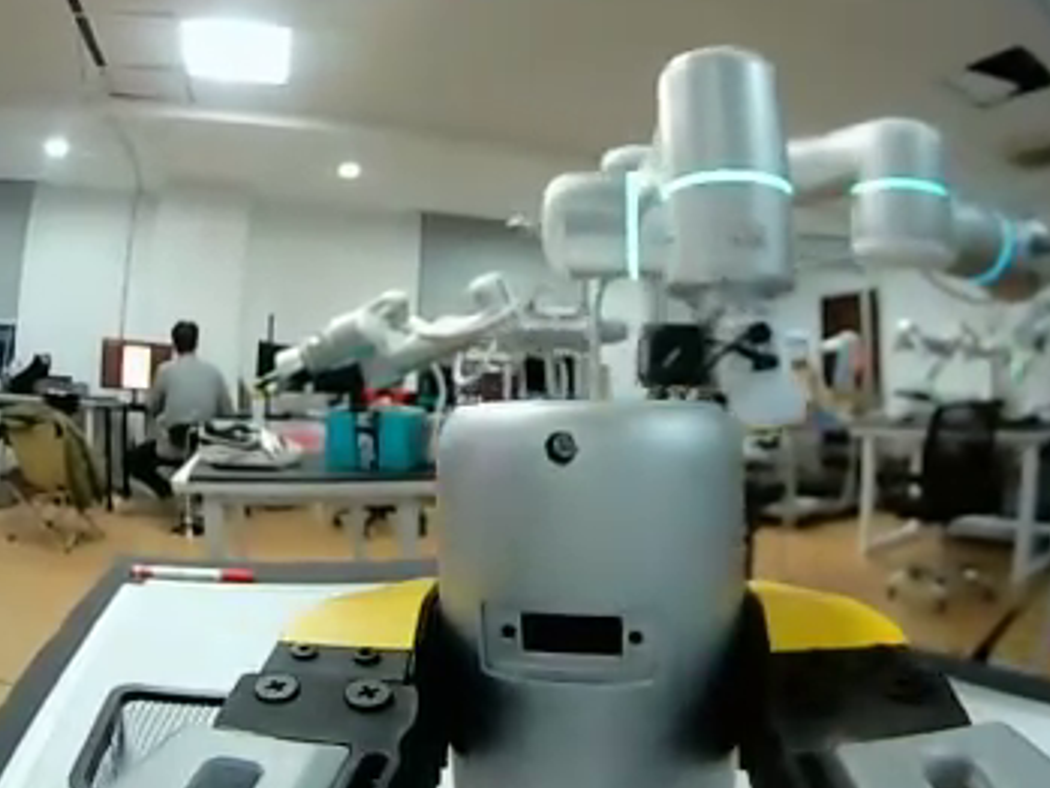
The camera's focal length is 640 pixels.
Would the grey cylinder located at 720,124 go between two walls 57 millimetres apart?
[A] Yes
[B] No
B
